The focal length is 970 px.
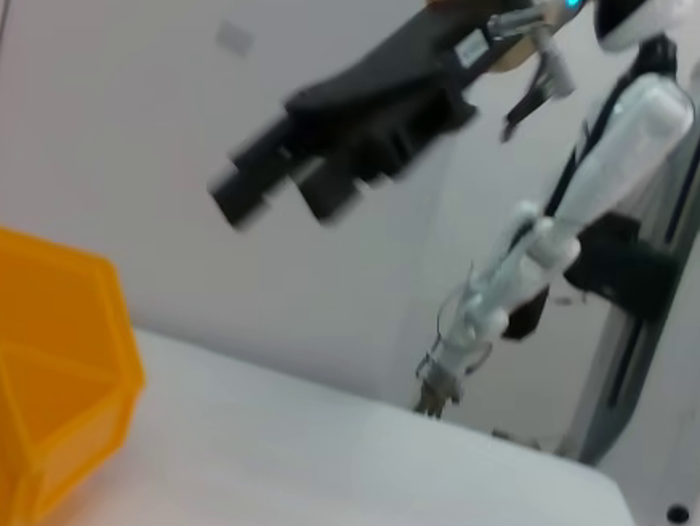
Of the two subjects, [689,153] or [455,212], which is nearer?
[689,153]

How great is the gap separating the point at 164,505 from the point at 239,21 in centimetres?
44.2

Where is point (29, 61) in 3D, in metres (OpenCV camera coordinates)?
(-0.277, -0.174, 0.838)

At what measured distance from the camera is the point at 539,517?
659 mm

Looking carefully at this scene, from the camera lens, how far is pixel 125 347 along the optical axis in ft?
1.705

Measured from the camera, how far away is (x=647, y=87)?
6.342 ft

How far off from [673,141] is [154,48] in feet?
4.336

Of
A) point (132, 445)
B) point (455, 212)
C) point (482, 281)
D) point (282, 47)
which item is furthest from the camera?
point (455, 212)

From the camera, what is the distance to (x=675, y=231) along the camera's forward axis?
6.872 ft

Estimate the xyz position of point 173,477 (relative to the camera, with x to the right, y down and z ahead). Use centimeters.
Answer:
(-10.2, 12.4, 56.1)

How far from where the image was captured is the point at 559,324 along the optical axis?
2.575 meters

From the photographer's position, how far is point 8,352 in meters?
0.514

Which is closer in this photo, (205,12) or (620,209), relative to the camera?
(205,12)

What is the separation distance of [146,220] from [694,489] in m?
1.625

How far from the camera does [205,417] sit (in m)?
0.667

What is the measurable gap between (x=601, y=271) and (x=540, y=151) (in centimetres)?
51.4

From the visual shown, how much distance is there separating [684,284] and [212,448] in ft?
5.339

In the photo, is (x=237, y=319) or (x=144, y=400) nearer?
(x=144, y=400)

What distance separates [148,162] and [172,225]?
5.8 cm

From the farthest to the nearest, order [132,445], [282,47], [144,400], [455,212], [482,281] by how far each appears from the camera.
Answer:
[455,212]
[482,281]
[282,47]
[144,400]
[132,445]

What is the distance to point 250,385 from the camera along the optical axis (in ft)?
2.498

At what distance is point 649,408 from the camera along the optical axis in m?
2.089

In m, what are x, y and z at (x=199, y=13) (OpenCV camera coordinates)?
(-0.126, -0.209, 0.816)
